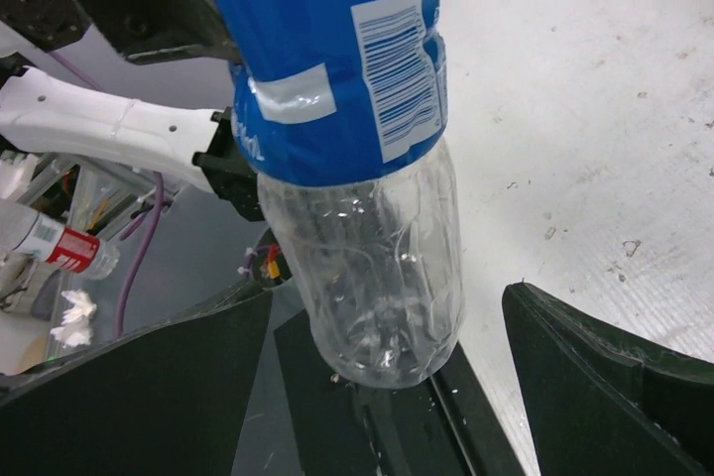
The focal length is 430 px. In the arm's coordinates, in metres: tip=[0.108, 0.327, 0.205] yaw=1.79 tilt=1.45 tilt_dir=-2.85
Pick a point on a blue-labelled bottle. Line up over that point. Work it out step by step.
Blue-labelled bottle: pixel (339, 104)
Going straight down, the gripper lands at: (384, 290)
Offset right in the picture ~ 0.031 m (measured parallel to the ground, though from here the point appears left of the landing spot)
Offset up in the picture ~ 0.007 m
Picture right, in the arm's axes = (cos(yaw), sin(yaw)) = (cos(1.79), sin(1.79)) = (-0.217, 0.976)
Picture up, in the arm's axes = (-sin(yaw), cos(yaw)) = (-0.976, -0.217)
Move = offset right * picture right + offset up * picture up = 0.031 * (-0.217, 0.976) + 0.007 * (-0.976, -0.217) = (-0.014, 0.029) m
New position = tip + move = (0.108, 0.327) + (-0.014, 0.029) = (0.094, 0.356) m
Length of the move = sqrt((-0.014)**2 + 0.029**2) = 0.032 m
Lined up already (within 0.02 m)? 0.032 >= 0.02, so no
